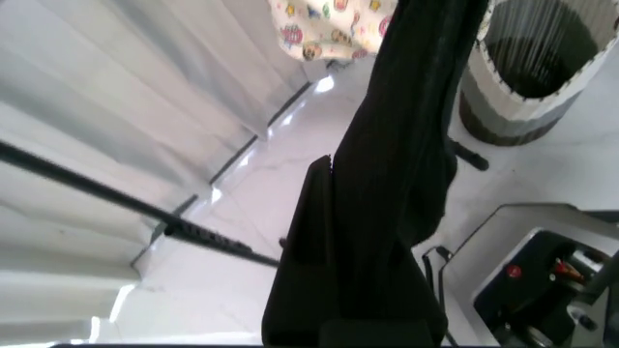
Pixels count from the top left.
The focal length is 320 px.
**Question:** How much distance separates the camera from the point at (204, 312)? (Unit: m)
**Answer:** 1.299 m

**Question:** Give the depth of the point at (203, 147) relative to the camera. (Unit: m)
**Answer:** 1.454 m

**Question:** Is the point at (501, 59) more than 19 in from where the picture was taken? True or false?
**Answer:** true

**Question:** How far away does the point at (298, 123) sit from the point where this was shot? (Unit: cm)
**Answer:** 151.8 cm

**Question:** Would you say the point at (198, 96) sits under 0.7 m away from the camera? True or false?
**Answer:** false

